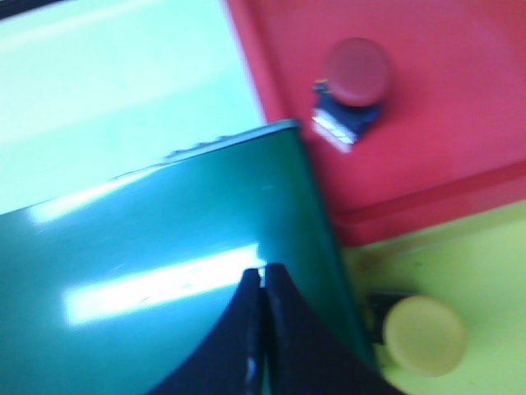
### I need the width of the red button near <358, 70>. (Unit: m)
0.034 m.

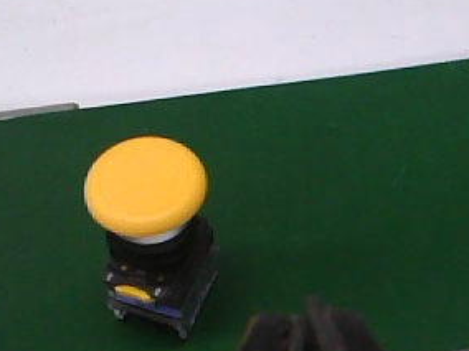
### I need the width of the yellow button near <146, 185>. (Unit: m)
0.038 m.

